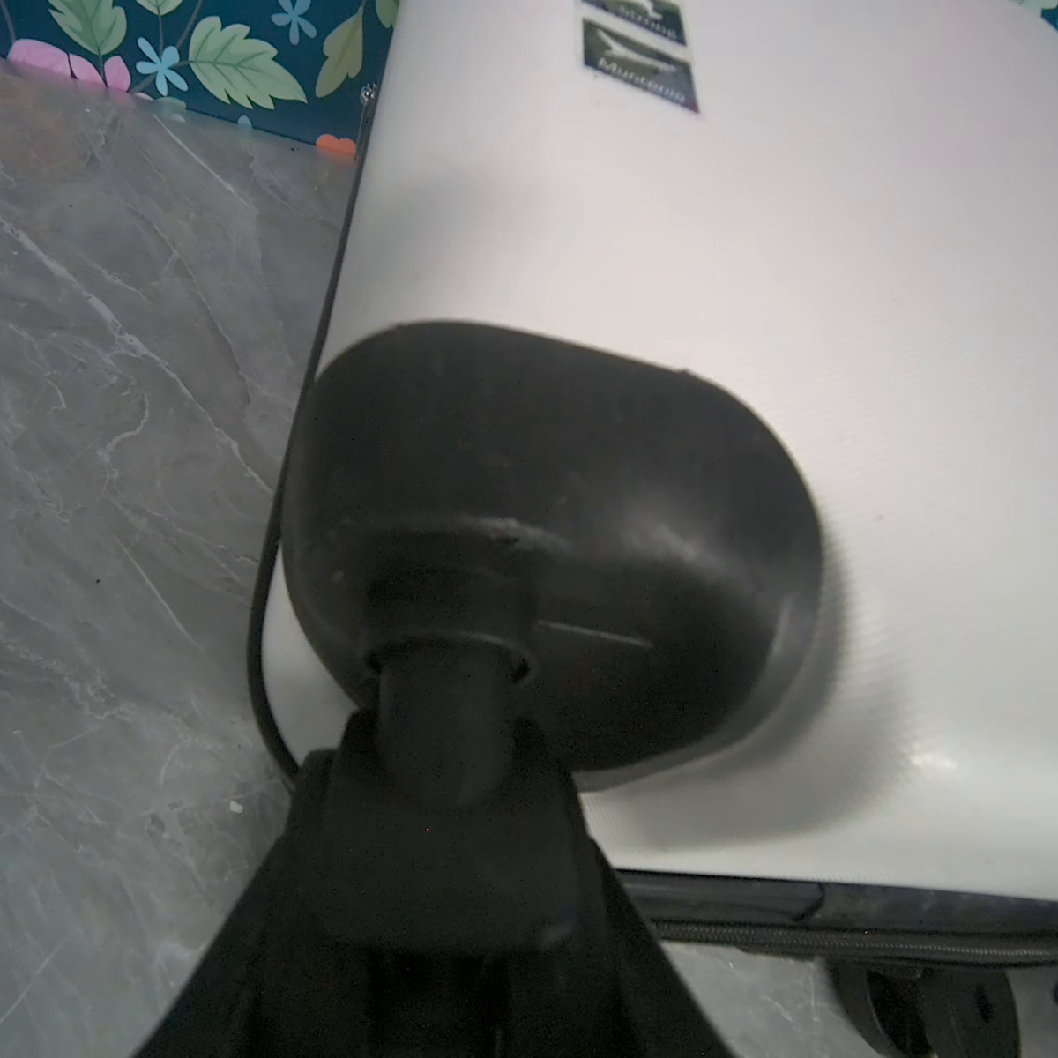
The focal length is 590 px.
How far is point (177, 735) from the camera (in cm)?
25.4
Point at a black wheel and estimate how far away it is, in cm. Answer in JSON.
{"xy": [876, 997], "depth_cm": 26.2}
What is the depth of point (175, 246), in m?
0.359
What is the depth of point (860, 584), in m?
0.090
